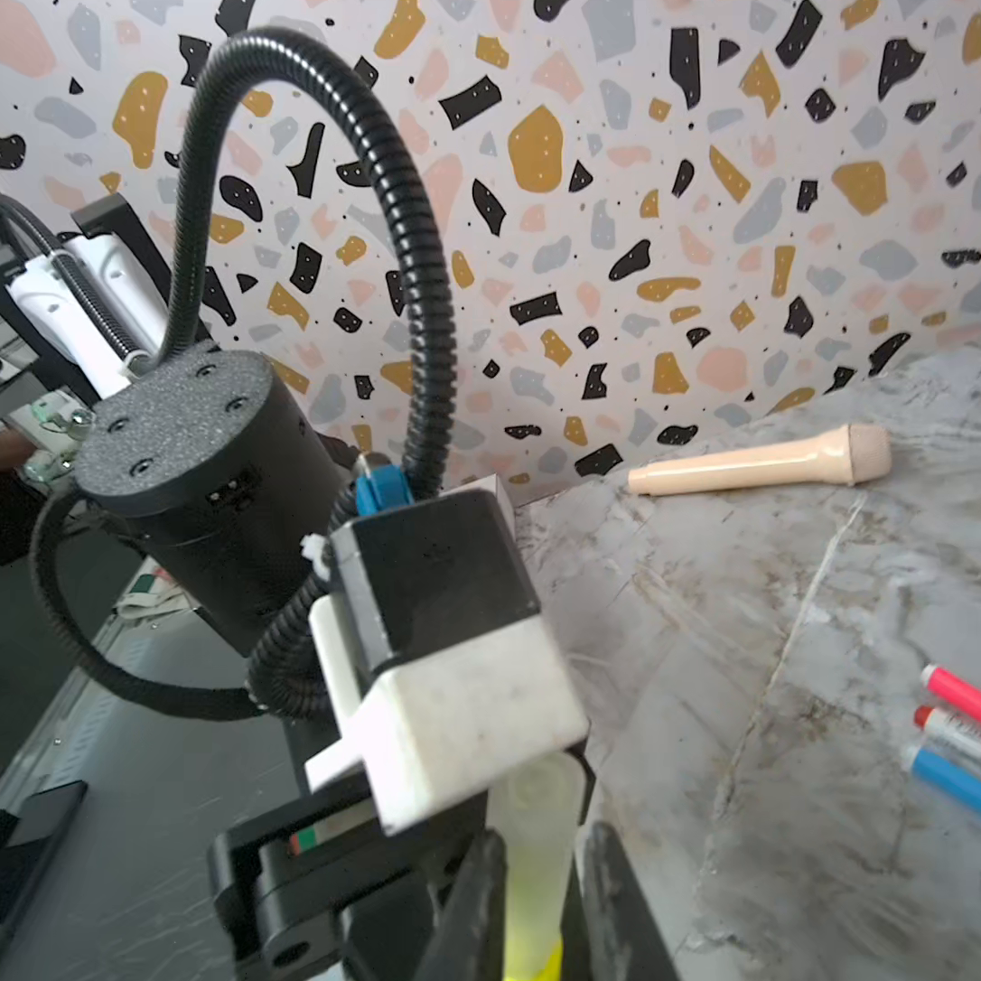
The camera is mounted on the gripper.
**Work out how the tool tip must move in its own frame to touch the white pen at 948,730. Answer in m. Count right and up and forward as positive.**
(0.229, -0.174, 0.200)

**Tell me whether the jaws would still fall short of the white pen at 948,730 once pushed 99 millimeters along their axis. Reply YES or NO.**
YES

